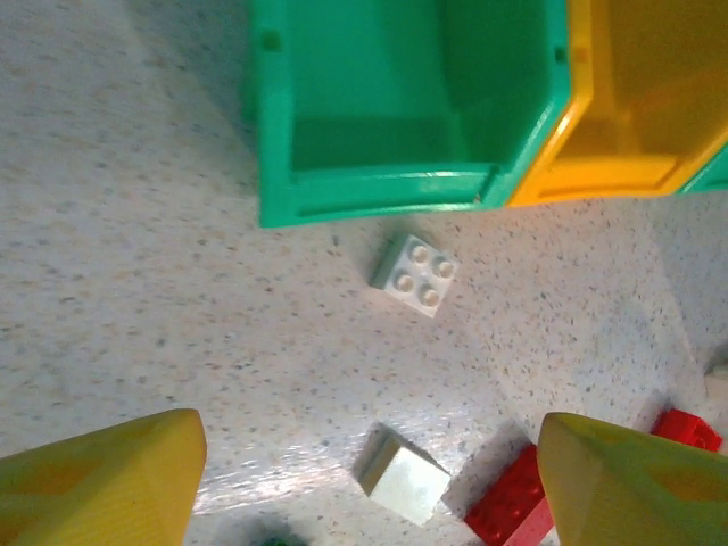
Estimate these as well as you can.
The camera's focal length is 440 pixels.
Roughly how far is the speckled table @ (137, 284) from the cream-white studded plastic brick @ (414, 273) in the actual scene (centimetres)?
about 12.9 centimetres
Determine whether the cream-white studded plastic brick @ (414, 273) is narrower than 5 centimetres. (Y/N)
Y
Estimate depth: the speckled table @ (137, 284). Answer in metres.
about 0.197 metres
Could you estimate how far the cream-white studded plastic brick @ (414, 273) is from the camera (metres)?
about 0.221 metres
